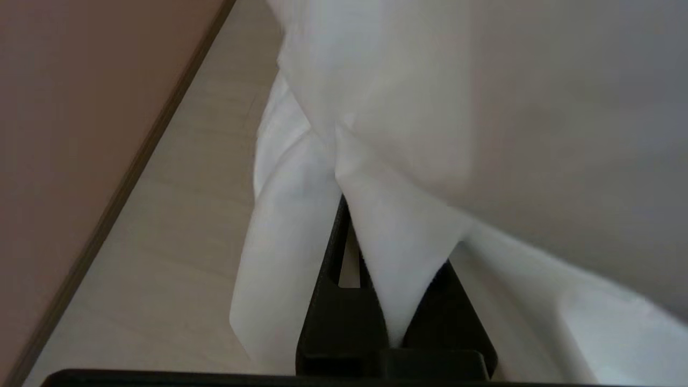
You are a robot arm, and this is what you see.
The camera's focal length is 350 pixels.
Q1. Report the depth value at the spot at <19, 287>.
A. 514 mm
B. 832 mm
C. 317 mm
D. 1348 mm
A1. B

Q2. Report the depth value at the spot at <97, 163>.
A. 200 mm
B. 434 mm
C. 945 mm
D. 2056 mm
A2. C

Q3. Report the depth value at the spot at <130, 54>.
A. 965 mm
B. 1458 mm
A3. A

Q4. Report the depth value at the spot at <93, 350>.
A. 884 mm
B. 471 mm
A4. A

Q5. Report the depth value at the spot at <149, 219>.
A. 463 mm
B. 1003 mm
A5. B

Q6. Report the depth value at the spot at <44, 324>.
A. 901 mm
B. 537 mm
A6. A

